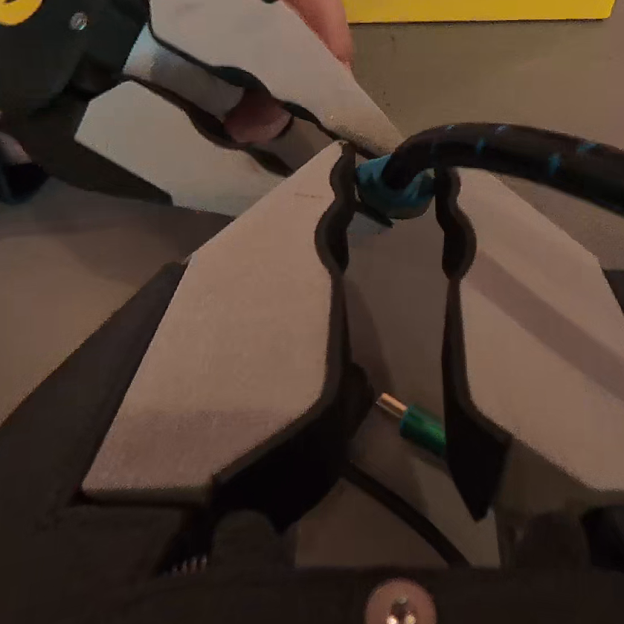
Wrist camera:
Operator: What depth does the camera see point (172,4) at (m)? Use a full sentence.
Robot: Relative to the camera, point (172,4) sits at a depth of 0.172 metres.
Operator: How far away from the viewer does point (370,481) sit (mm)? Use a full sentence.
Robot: The range from the camera to point (370,481) is 205 millimetres.
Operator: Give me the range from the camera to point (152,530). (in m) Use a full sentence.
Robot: From the viewpoint of this photo, point (152,530) is 0.067 metres away.
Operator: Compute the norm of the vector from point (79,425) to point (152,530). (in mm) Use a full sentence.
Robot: Point (152,530) lies at a distance from point (79,425) of about 18 millimetres.
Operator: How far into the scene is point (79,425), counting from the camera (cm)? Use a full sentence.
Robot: Seen from the camera, point (79,425) lies at a depth of 7.8 centimetres.
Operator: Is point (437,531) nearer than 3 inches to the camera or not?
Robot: no
